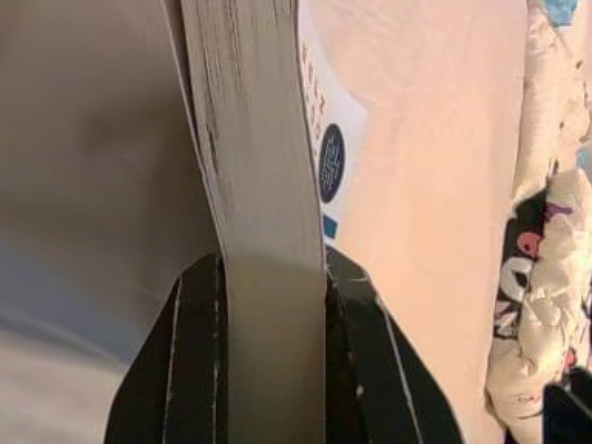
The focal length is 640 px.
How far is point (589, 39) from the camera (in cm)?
104.6
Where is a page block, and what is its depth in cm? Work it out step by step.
Location: (255, 195)
Endpoints: (214, 211), (317, 201)
Apparent span = √((317 - 214)² + (211 - 201)²) = 103 px
Physical span ≈ 1.4 cm
Distance = focal length · physical span / apparent span = 640 · 1.4 / 103 = 8.7 cm
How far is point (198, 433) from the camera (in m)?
0.068
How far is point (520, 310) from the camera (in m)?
0.828
